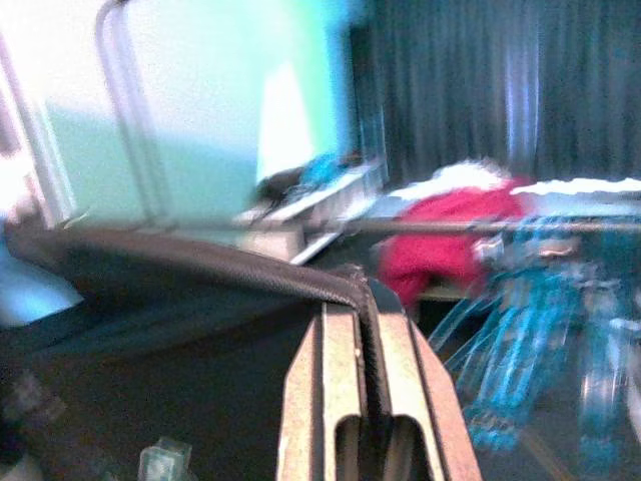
What's the as-the-crow-flies distance from pixel <301, 361> to pixel <262, 266>?
1: 51 millimeters
2: 33 millimeters
Answer: 2
Looking at this photo, would you say pixel <262, 266> is nearer to the camera than pixel <388, 440>?
1: No
2: Yes
Answer: 1
Out of pixel <335, 292> and pixel <399, 375>, which is closer in?
1: pixel <399, 375>
2: pixel <335, 292>
Answer: 1
From this vantage point, how far off is pixel <363, 440>?
1: 262 millimeters
2: 141 millimeters
3: 76 millimeters
Answer: 3
How far does the camera sit from pixel <301, 361>?
1: 81 millimeters
2: 131 millimeters
3: 31 millimeters
4: 50 millimeters
Answer: 1
